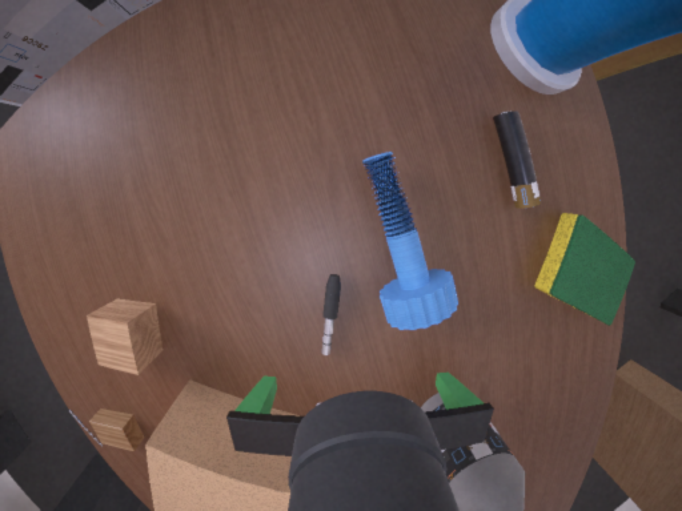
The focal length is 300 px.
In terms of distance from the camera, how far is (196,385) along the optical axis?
0.700 feet

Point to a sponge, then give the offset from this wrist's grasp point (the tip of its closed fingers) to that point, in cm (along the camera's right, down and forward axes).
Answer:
(585, 269), offset (19.0, -6.0, 3.1)

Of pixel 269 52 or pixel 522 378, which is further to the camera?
pixel 522 378

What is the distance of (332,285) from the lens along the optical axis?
197 mm

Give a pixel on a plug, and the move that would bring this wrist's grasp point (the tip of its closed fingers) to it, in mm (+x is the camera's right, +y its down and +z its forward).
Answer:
[331, 310], offset (-16, -34, 42)

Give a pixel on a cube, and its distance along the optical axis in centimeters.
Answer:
[125,334], 16.5 centimeters

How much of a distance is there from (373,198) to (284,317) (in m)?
0.10

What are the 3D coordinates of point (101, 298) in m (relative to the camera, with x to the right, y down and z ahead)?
(-0.207, 0.037, 0.201)

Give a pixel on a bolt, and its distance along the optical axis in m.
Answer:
(416, 286), 0.176 m

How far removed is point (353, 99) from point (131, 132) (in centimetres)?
17.0

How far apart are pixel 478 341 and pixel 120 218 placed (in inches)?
11.96

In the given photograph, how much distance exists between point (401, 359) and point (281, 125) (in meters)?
0.19

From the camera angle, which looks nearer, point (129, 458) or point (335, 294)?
point (335, 294)

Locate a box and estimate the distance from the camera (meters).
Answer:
[209, 459], 0.149 meters

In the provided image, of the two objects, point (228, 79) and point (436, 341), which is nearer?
point (228, 79)

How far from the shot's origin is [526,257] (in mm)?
212

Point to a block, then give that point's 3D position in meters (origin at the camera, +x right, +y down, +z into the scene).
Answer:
(117, 429), at (-0.214, 0.167, 0.199)

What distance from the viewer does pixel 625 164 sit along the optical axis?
91.2 centimetres

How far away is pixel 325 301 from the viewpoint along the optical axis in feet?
0.66

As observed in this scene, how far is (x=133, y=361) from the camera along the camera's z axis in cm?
16.9

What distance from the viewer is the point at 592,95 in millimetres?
187

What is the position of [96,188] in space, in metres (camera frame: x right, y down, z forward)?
(-0.199, -0.055, 0.184)

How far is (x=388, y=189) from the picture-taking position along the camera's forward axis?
167mm
